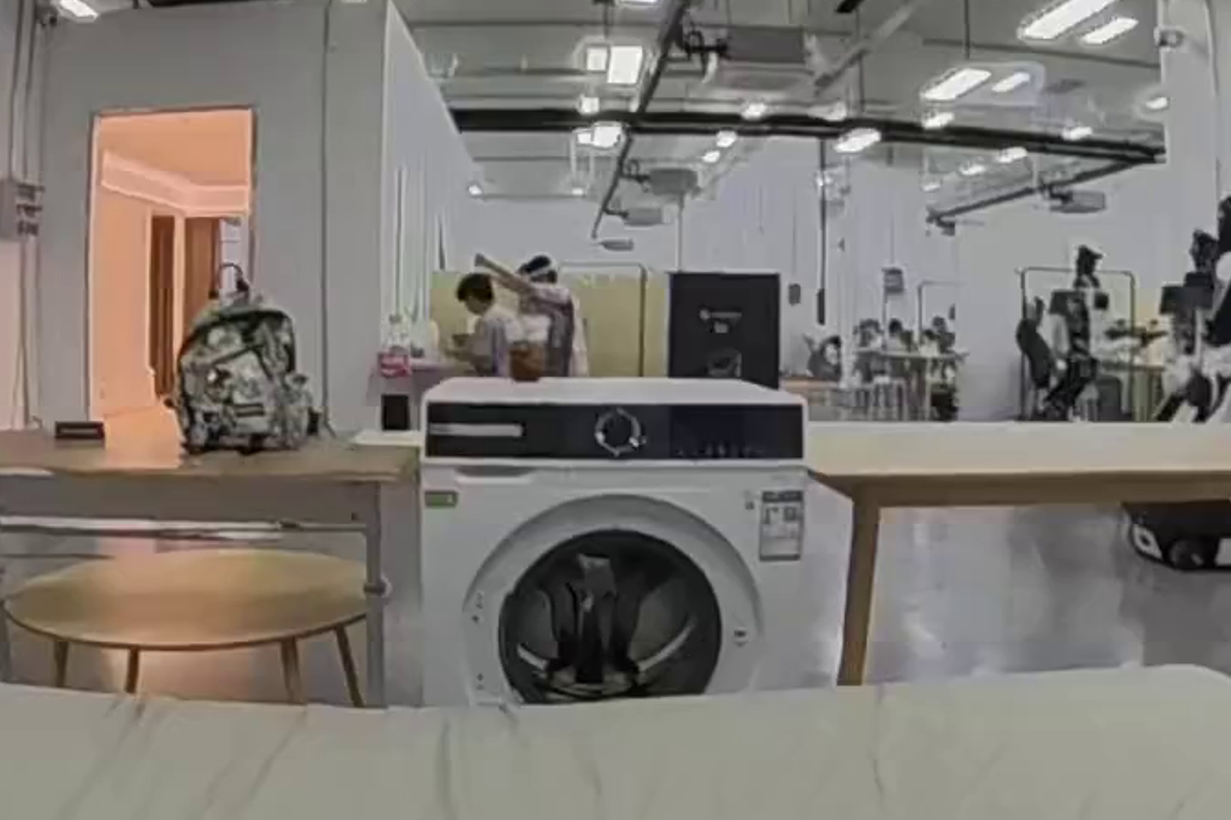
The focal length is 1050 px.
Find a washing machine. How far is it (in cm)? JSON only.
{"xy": [609, 528], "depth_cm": 155.8}
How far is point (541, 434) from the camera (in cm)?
154.5
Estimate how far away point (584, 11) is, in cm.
862.8
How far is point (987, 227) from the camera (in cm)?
756.8
